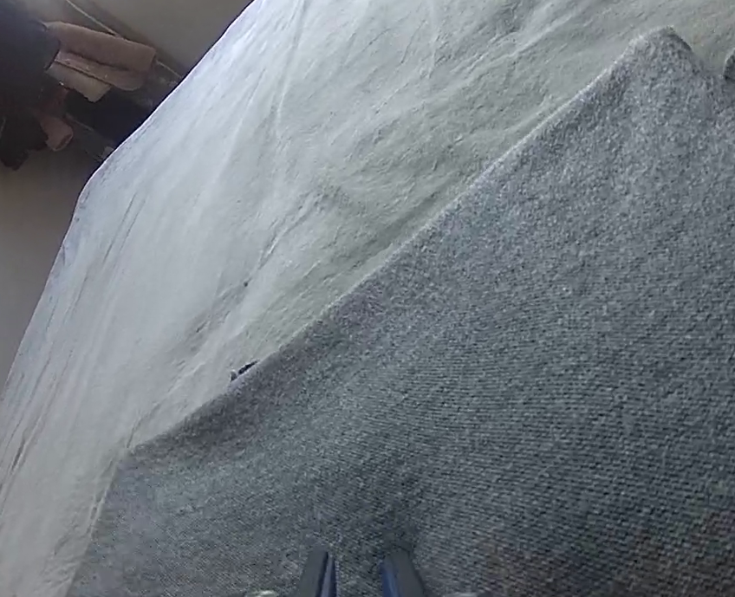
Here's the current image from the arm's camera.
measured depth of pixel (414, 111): 364 mm.
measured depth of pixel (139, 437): 435 mm.
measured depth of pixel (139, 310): 606 mm.
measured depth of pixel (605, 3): 276 mm.
